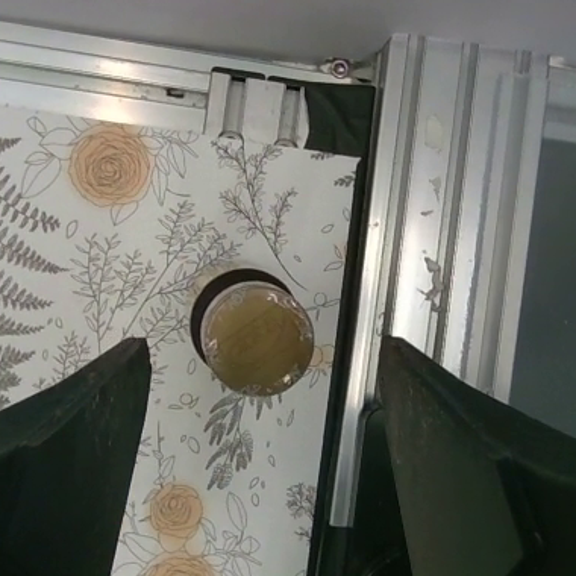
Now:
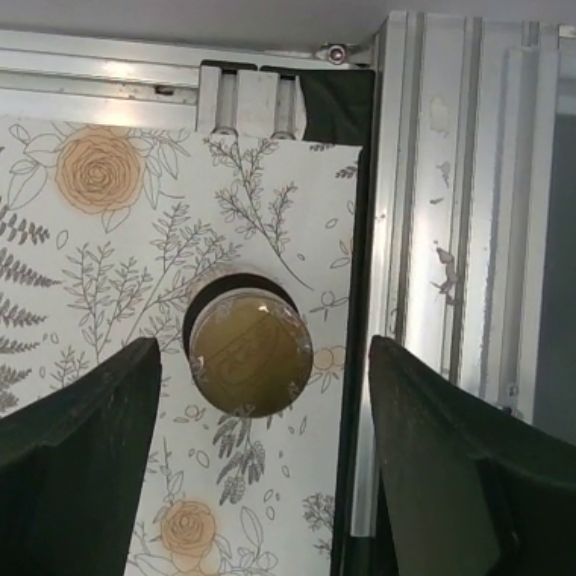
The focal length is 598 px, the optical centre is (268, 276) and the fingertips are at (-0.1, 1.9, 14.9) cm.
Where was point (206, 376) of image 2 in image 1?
[218, 357]
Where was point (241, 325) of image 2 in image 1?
[252, 312]
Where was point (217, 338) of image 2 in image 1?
[231, 323]
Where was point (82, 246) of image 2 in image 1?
[90, 236]
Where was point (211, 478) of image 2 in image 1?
[201, 463]
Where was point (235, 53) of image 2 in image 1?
[245, 62]
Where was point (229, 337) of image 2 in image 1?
[241, 322]
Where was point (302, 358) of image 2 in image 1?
[304, 346]
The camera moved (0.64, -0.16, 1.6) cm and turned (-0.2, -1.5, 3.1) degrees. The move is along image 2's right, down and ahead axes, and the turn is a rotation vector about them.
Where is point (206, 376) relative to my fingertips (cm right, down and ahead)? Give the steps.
Same point in image 1: (218, 357)
Lens distortion: small
Corrected for the turn = (218, 357) rotated by (0.2, 1.5, -3.1) degrees = (238, 357)
Disparity in x = 238 - 206 = 32 px
Pixels from centre = 238 - 268 = -30 px
Depth = (focal length × move right - pixels from centre × move ahead) / disparity = (598 × 0.64 - (-30) × 1.6) / 32 = (382.72 - (-48)) / 32 = 430.72 / 32 = 13.5 cm
Right of the camera = (x - centre x) × depth / focal length = (206 - 268) × 13.5 / 598 = -1.4 cm
Down from the camera = (y - centre y) × depth / focal length = (376 - 276) × 13.5 / 598 = 2.3 cm
Offset = (right, down, depth) - fingertips = (-1.4, 2.3, 13.5) - (-0.1, 1.9, 14.9) = (-1.3, 0.4, -1.4) cm
Would closing now pinch that exact spot? yes
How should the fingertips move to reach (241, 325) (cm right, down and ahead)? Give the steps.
Same point in image 1: (252, 312)
Lens distortion: small
Corrected for the turn = (252, 312) rotated by (0.2, 1.5, -3.1) degrees = (270, 310)
Disparity in x = 270 - 241 = 29 px
Pixels from centre = 270 - 268 = 2 px
Depth = (focal length × move right - pixels from centre × move ahead) / disparity = (598 × 0.64 - 2 × 1.6) / 29 = (382.72 - 3.2) / 29 = 379.52 / 29 = 13.1 cm
Right of the camera = (x - centre x) × depth / focal length = (241 - 268) × 13.1 / 598 = -0.6 cm
Down from the camera = (y - centre y) × depth / focal length = (325 - 276) × 13.1 / 598 = 1.1 cm
Offset = (right, down, depth) - fingertips = (-0.6, 1.1, 13.1) - (-0.1, 1.9, 14.9) = (-0.5, -0.8, -1.8) cm
Would closing now pinch that exact spot? no
